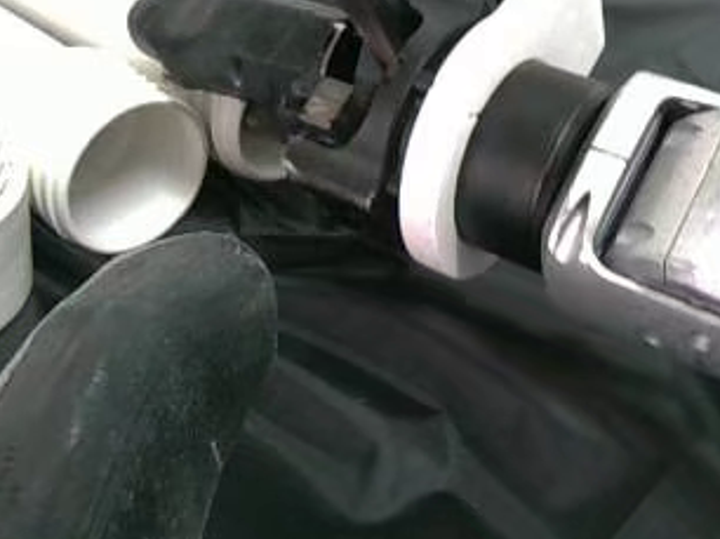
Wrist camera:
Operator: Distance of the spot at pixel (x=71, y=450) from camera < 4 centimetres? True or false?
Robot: False
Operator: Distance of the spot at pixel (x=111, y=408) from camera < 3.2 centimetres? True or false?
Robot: False
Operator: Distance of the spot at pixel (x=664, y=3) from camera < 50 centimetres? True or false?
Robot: True
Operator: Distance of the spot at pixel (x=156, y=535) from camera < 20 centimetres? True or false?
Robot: True
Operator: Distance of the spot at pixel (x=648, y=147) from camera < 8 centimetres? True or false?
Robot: False
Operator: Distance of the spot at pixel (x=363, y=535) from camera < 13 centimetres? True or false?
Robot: False
